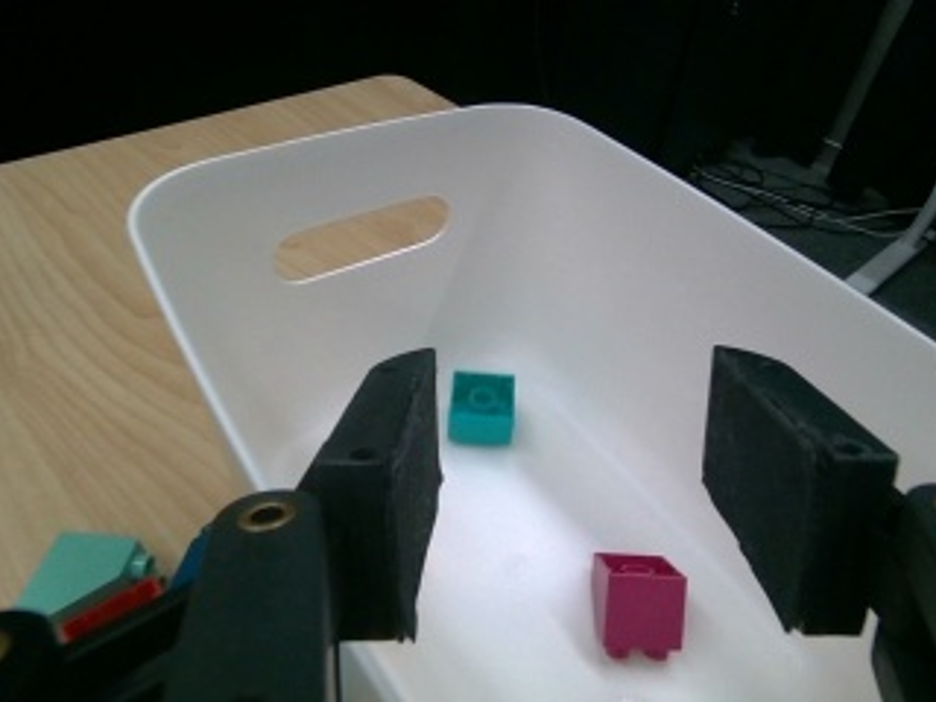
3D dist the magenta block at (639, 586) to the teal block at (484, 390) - 12.5 cm
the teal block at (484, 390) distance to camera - 32.4 cm
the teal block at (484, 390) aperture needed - 3.1 cm
